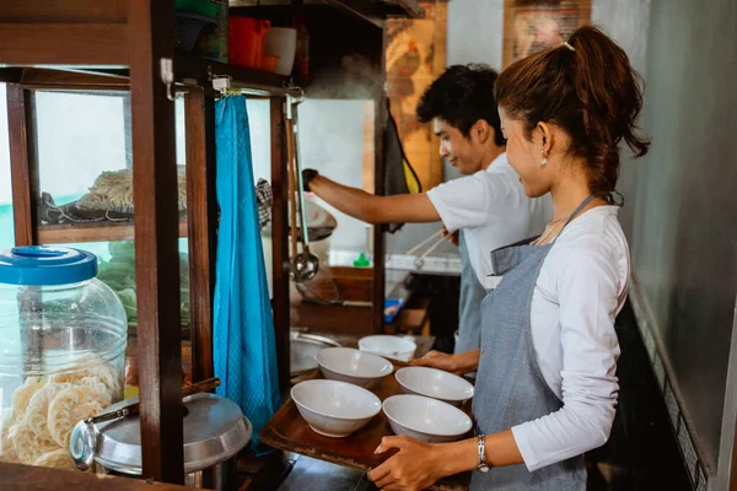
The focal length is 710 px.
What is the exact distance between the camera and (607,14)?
4.34 meters

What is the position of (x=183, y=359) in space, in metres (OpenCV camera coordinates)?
(-0.54, 0.33, 2.05)

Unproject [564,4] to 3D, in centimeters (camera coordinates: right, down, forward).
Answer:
(125, -154, 451)

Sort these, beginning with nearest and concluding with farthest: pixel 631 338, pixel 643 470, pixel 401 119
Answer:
pixel 643 470, pixel 631 338, pixel 401 119

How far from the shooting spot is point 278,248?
7.27 ft

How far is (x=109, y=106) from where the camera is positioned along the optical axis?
6.04 ft

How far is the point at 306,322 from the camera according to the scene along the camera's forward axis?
3418 mm

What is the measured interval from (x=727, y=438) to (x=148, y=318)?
50.7 inches

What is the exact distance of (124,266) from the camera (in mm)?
1899

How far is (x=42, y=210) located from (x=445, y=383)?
1.19 metres

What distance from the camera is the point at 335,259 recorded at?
4.37 metres

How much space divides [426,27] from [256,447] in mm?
3494

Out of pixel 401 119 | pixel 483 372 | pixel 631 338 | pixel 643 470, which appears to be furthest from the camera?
pixel 401 119

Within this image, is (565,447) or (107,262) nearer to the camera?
(565,447)

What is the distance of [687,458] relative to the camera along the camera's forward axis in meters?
2.01

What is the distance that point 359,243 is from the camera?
4.42 meters

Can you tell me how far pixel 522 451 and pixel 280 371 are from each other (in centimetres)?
109

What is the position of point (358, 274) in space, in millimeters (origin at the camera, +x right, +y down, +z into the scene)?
(-55, 151, 3697)

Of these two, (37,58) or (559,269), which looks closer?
(37,58)

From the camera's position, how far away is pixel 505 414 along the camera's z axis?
1626 mm

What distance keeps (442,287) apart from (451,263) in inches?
7.5

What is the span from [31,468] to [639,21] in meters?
3.96

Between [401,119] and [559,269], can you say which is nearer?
[559,269]
